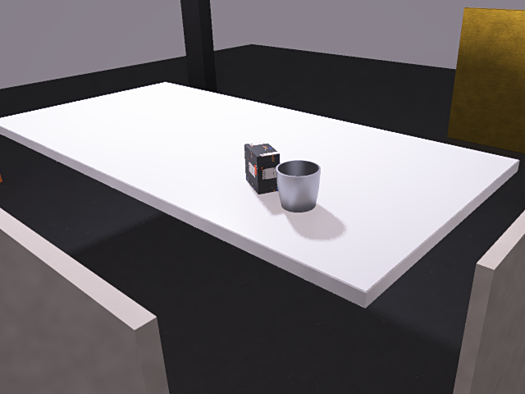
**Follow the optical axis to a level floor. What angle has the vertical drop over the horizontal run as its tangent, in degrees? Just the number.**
26

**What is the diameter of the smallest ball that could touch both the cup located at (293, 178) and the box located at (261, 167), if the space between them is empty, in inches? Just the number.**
1.3

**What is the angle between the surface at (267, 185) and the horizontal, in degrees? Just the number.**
90

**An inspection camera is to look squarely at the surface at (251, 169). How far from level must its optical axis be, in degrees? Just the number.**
0

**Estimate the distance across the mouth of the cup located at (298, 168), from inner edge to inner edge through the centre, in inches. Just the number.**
3.0

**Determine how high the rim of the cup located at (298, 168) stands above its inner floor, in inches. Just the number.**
2.9

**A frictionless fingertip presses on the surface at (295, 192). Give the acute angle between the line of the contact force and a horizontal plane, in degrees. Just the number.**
6

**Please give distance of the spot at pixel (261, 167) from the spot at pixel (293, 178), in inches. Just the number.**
4.4

